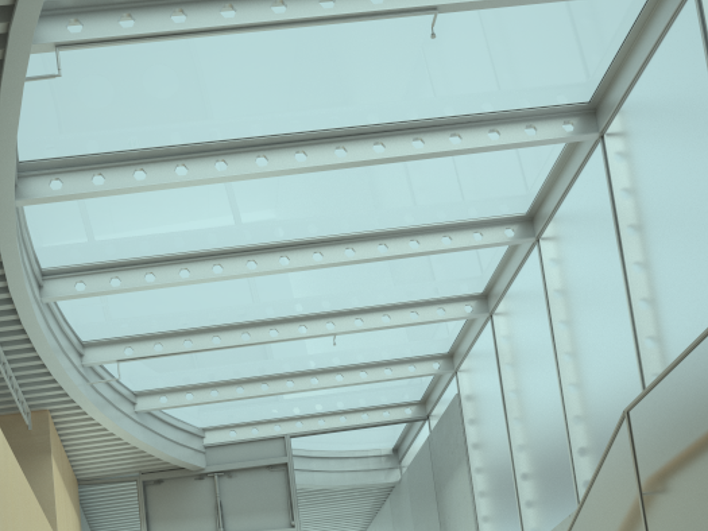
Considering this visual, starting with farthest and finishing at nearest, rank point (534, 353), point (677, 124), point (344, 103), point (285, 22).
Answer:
point (534, 353), point (344, 103), point (677, 124), point (285, 22)

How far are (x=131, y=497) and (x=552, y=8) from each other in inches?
345

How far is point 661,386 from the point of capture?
4667mm

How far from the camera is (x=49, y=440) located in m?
11.9

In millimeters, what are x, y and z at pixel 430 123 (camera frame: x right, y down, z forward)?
(575, -1003, 9390)

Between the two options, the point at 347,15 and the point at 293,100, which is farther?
the point at 293,100

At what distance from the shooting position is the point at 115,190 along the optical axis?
8.86m

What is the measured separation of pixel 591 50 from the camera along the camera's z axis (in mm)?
8977

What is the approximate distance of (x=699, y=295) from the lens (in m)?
7.87

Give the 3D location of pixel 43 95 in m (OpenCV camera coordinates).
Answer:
(-2.02, -1.05, 8.09)

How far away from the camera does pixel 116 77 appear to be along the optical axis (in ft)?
26.6

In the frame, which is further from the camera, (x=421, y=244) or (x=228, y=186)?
(x=421, y=244)

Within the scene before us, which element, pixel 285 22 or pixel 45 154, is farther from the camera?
pixel 45 154

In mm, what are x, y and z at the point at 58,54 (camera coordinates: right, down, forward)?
(-1715, -1157, 7290)

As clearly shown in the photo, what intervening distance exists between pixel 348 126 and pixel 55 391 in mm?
4368

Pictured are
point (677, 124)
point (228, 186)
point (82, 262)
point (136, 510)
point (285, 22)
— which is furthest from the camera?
point (136, 510)

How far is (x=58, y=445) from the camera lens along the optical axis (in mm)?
12670

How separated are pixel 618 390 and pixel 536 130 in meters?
2.09

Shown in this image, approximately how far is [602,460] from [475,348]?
8057 mm

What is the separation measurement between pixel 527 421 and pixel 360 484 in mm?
4272

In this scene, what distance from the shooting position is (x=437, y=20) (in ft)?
27.2

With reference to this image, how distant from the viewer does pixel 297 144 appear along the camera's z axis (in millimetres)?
9225

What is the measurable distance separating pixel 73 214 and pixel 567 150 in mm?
4041
